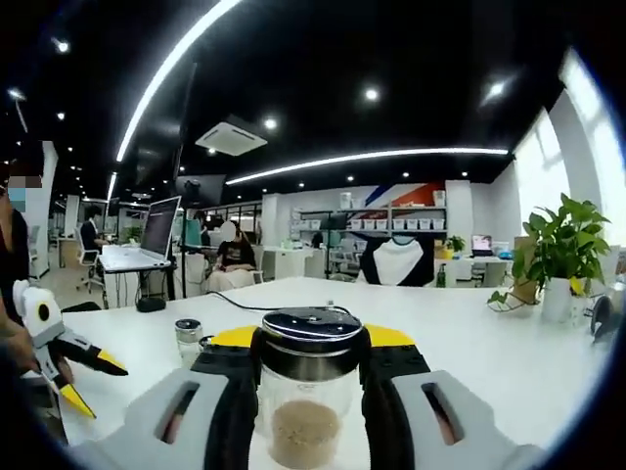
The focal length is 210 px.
For this image, determine the depth of the spot at pixel 456,213. Tell me briefly.
Looks like 3.9 m.
For this image, determine the depth of the spot at pixel 470,228. Tell me briefly.
Looks like 3.7 m.
For this image, determine the depth of the spot at pixel 399,148. Tell me briefly.
Looks like 3.6 m.
For this image, determine the depth of the spot at pixel 259,289. Tell me briefly.
Looks like 0.8 m.
For this image, determine the depth of the spot at pixel 461,249. Tell me briefly.
Looks like 2.4 m.
For this image, determine the depth of the spot at pixel 360,148. Tell me briefly.
Looks like 3.8 m.
Estimate the distance from the camera to the spot at pixel 189,328. Tell me briefly.
Around 0.2 m.
Give an estimate of the distance between the spot at pixel 259,289 and the spot at pixel 461,249. Tell me briefly.
Approximately 2.9 m.
